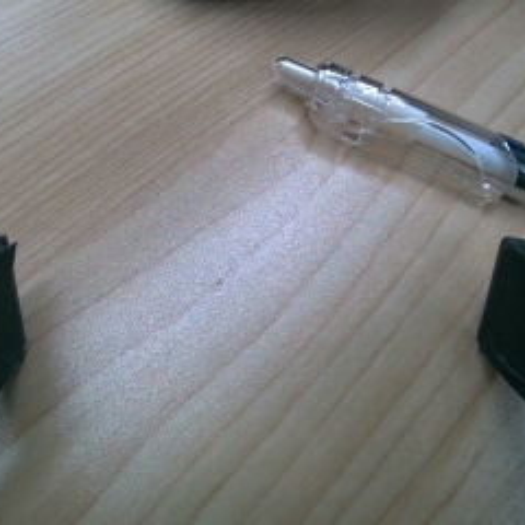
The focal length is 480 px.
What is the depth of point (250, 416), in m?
0.090
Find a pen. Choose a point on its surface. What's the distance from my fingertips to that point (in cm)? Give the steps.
Where the fingertips would meet: at (264, 289), depth ≈ 11.2 cm
Pen: at (370, 114), depth ≈ 11.0 cm
Forward = object depth - fingertip depth = 11.0 - 11.2 = -0.2 cm
Right of the fingertips ≈ 2.5 cm
Down from the fingertips ≈ -4.1 cm
Distance = sqrt(forward^2 + right^2 + down^2) = sqrt((-0.2)^2 + 2.5^2 + (-4.1)^2) = 4.8 cm
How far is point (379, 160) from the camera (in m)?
0.114
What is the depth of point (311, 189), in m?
0.110
